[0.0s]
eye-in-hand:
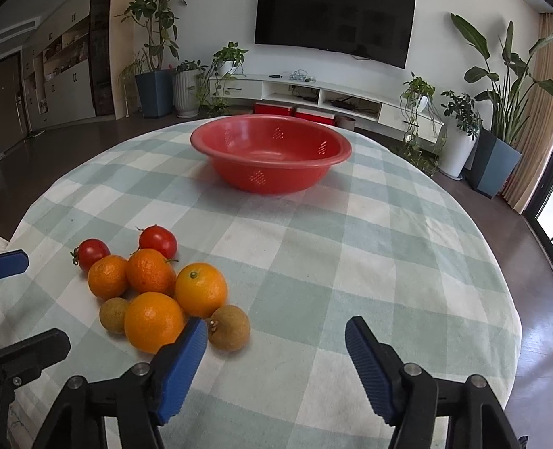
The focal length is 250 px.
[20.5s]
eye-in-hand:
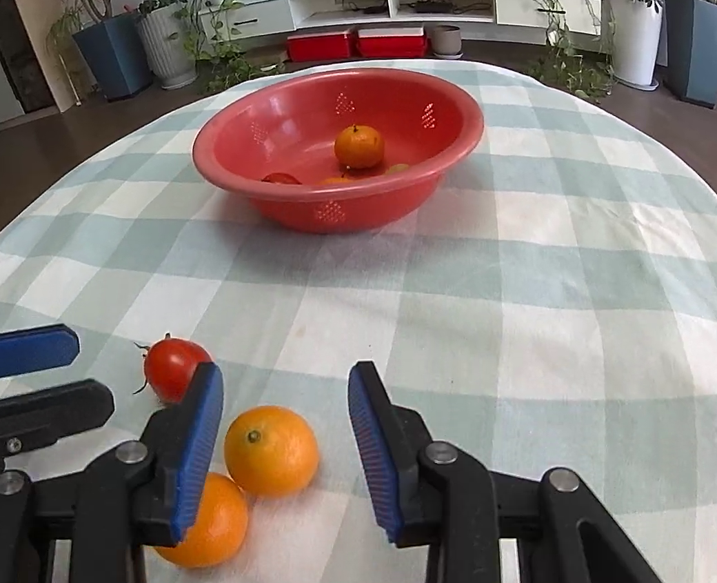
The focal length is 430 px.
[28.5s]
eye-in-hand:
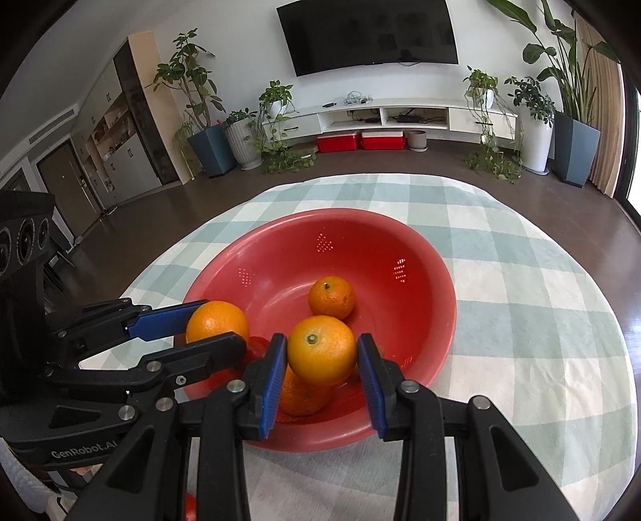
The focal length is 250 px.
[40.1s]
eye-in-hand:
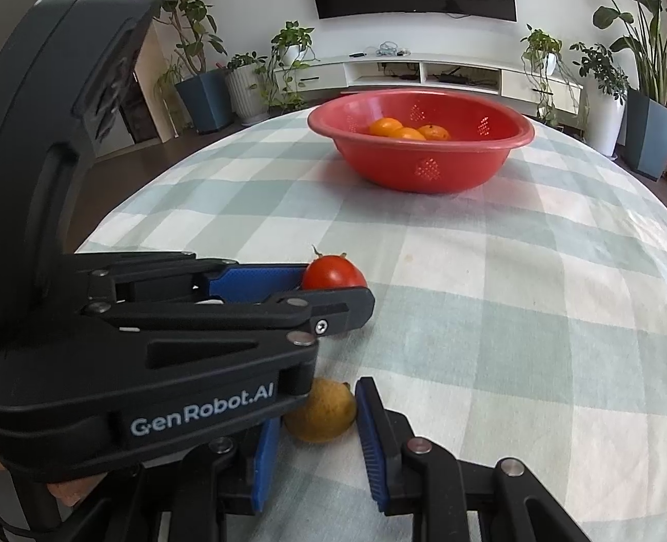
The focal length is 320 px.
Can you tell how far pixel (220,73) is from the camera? Approx. 2.041 meters
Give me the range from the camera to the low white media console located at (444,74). Approx. 1.727 meters
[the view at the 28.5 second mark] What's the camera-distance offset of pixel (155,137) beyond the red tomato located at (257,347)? Approx. 1.957 meters
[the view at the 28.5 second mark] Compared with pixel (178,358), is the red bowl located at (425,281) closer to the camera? No
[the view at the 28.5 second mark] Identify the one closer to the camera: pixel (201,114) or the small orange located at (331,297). The small orange located at (331,297)
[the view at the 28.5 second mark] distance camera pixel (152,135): Approx. 2.113 meters
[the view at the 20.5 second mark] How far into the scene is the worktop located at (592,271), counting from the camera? Approx. 0.222 meters
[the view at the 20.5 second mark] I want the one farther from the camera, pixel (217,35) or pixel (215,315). Pixel (217,35)
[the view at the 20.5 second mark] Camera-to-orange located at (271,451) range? Approx. 0.137 meters
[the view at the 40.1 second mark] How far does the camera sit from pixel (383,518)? Approx. 0.086 meters
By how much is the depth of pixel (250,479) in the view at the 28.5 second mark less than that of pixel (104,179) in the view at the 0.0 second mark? 0.172 meters
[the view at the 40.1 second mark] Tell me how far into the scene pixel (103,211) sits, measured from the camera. Approx. 1.741 meters
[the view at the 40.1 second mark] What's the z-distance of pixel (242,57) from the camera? Approx. 1.872 meters
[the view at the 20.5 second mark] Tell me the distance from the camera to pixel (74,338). Approx. 0.144 meters
